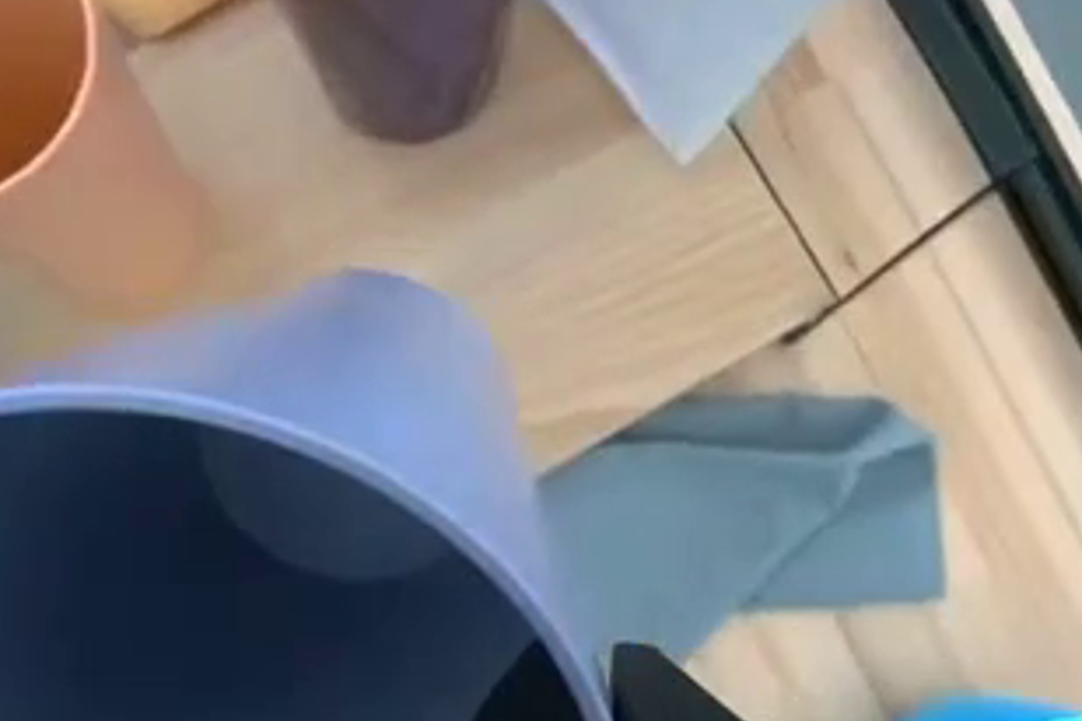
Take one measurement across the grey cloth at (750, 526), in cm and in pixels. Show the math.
True size ≈ 7.8 cm
Opposite edges: (720, 398), (769, 606)
Size in pixels = √((769 - 720)² + (606 - 398)²) = 214 px
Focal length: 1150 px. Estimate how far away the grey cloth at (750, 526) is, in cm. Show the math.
Depth = focal length × true size / size in pixels = 1150 × 7.8 / 214 = 41.9 cm
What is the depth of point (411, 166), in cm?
39.0
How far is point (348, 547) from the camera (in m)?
0.20
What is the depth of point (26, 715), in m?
0.14
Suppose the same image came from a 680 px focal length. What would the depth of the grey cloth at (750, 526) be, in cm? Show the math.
Depth = focal length × true size / size in pixels = 680 × 7.8 / 214 = 24.8 cm
